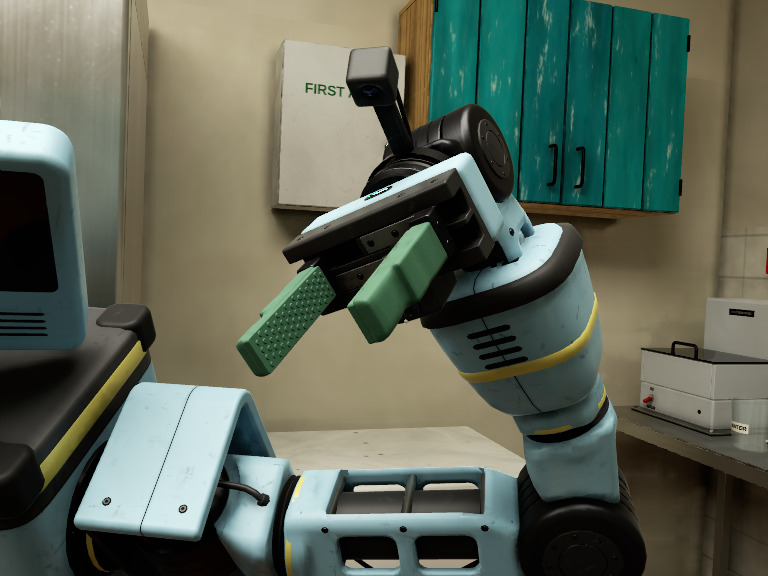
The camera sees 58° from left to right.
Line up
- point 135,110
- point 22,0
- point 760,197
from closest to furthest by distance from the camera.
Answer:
point 22,0 < point 135,110 < point 760,197

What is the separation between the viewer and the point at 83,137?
45.55 inches

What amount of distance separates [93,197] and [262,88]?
1.001 meters

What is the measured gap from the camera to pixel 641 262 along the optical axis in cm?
247.3

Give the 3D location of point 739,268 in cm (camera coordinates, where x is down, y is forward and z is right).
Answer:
(-7.0, 248.2, 128.3)

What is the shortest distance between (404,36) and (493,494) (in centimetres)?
180.5

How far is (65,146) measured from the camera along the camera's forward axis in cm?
46.0

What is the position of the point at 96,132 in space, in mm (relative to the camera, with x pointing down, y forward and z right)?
(-263, 1163, -486)

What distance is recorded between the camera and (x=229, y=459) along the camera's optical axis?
610 mm

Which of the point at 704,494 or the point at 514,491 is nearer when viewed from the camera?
the point at 514,491

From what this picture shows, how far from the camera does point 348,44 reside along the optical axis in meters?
2.124

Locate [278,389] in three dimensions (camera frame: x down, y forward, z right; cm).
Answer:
(31.1, 210.8, -32.4)

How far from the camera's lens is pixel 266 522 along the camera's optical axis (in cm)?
56.3

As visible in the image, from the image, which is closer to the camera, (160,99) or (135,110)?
(135,110)

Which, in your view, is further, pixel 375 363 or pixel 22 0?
pixel 375 363

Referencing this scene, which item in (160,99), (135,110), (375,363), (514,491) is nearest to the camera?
(514,491)

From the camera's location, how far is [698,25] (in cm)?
249.9

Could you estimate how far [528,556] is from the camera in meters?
0.527

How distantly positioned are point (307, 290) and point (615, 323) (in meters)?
2.268

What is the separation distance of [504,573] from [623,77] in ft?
6.021

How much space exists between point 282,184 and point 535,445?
1.520 metres

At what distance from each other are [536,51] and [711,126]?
96.7cm

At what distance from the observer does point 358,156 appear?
78.16 inches
